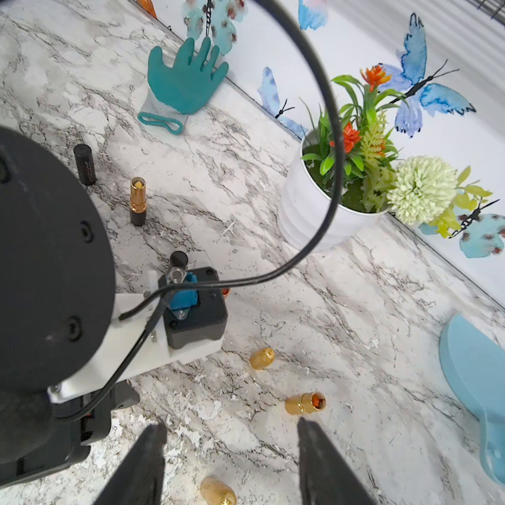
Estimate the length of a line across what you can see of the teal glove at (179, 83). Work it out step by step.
Real size ≈ 11.3 cm
Endpoints: (147, 77), (215, 90)
Size in pixels = √((215 − 147)² + (90 − 77)²) = 69 px
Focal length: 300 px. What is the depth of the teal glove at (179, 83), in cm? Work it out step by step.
Depth = focal length × real size / size in pixels = 300 × 11.3 / 69 = 49.1 cm
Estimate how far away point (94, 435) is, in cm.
15.4
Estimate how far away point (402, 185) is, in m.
0.301
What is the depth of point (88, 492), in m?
0.260
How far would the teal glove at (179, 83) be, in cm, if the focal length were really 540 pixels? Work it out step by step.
Depth = focal length × real size / size in pixels = 540 × 11.3 / 69 = 88.4 cm
